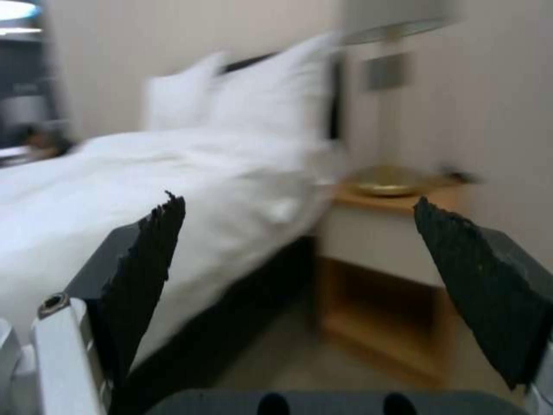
Question: How far from the camera would you say the spot at 347,137 is? (Unit: meters)
Answer: Roughly 1.291 m from the viewpoint.

Question: How far from the camera would you say the spot at 511,80 is? (Unit: meters)
Answer: Roughly 0.897 m from the viewpoint.

Question: How far from the camera would you say the spot at 361,317 is? (Unit: meters)
Answer: Roughly 1.050 m from the viewpoint.

